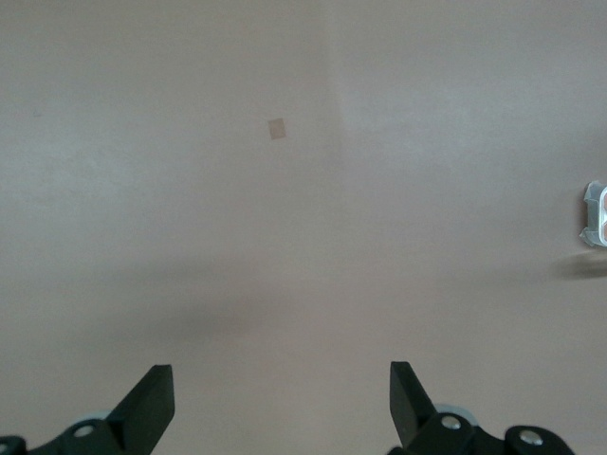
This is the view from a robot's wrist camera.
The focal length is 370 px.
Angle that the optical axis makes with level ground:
84°
